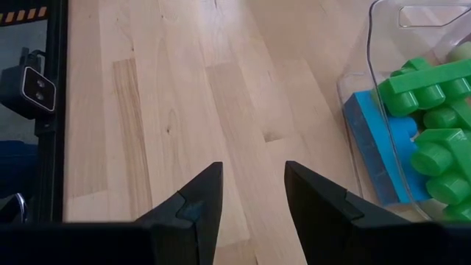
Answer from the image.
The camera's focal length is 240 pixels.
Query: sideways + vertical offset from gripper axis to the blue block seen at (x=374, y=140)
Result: Go 137 millimeters right and 41 millimeters down.
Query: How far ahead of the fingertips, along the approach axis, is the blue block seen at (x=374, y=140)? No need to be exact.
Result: Approximately 138 millimeters.
